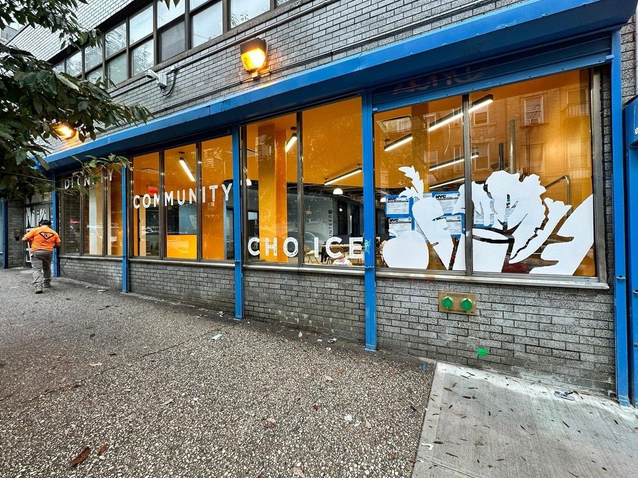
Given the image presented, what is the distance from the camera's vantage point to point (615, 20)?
2.64 metres

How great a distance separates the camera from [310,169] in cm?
486

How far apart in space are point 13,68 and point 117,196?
19.7 ft

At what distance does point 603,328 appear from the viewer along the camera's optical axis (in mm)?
2887

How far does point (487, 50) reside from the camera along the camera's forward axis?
10.0ft

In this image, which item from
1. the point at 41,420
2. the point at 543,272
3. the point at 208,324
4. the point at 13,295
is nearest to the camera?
the point at 41,420

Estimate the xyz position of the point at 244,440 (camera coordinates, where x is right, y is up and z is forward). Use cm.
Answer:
(-57, -154, 229)

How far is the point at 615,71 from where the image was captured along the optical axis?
2.74m

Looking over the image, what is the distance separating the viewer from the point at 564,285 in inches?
118

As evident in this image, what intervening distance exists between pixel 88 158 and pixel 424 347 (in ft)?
28.8

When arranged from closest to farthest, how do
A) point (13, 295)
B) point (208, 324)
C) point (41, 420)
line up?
point (41, 420), point (208, 324), point (13, 295)

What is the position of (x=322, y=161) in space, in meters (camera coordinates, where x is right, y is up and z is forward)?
(0.06, 1.32, 4.92)

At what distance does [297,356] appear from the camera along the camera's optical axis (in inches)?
146

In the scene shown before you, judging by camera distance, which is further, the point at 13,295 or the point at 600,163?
the point at 13,295

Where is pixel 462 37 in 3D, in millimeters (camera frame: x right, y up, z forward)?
(1510, 2126, 3003)

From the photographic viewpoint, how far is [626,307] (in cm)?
279

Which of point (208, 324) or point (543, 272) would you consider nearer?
point (543, 272)

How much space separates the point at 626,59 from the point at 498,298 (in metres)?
2.68

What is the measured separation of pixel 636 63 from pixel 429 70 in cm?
190

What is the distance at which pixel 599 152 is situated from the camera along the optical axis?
2881 millimetres

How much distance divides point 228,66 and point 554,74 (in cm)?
491

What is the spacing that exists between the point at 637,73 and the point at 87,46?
12042mm

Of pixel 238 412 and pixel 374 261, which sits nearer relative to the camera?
pixel 238 412
